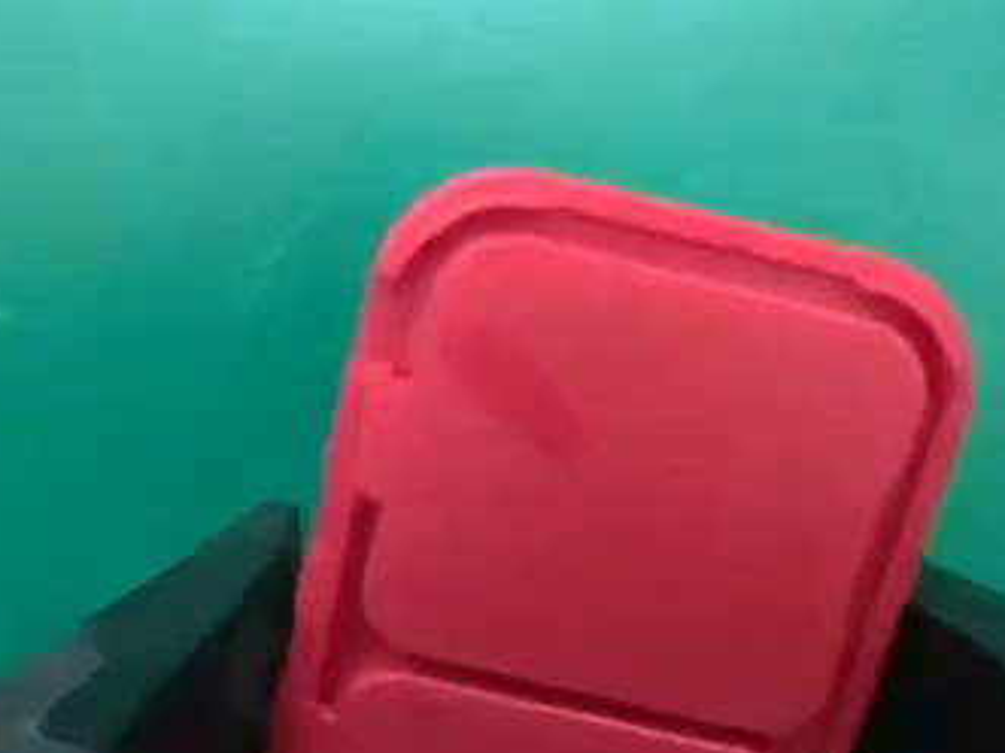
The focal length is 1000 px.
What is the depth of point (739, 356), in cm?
7.6
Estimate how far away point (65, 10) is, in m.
0.151
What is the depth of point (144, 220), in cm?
15.7
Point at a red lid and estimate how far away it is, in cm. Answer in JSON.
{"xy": [651, 420], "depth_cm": 7.7}
